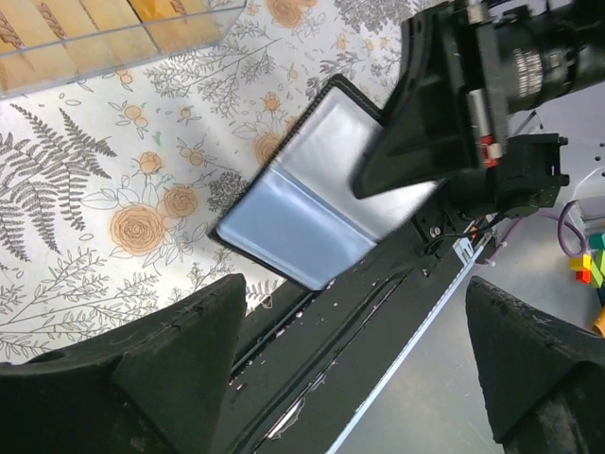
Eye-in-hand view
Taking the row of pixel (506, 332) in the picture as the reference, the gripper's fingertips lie above it.
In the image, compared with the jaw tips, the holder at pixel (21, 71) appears higher.
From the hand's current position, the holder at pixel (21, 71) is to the left.
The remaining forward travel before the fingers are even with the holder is 191 millimeters.
